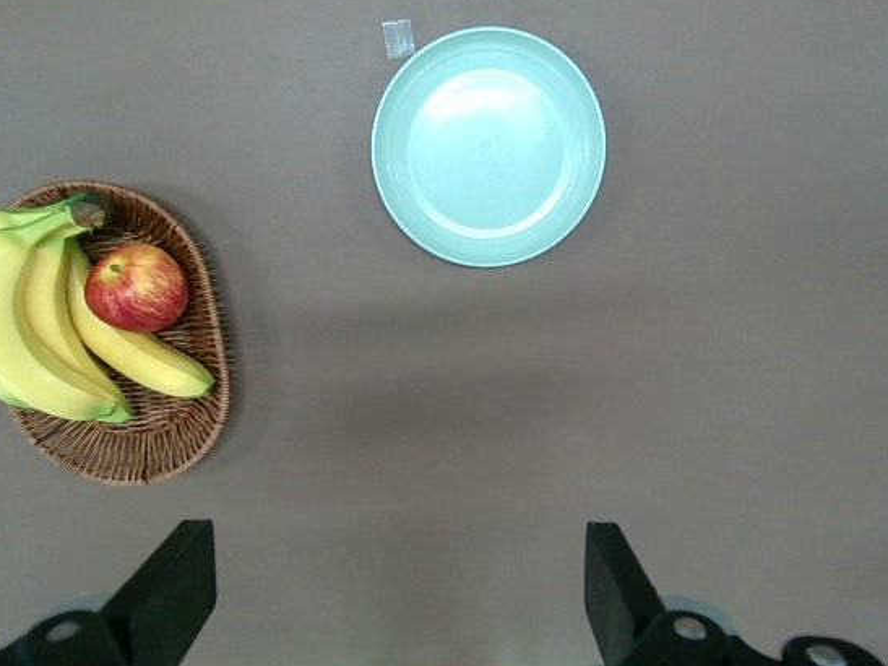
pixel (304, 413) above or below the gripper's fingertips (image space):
above
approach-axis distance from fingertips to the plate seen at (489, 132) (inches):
16
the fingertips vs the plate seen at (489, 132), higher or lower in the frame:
lower
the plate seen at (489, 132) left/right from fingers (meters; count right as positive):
+0.05
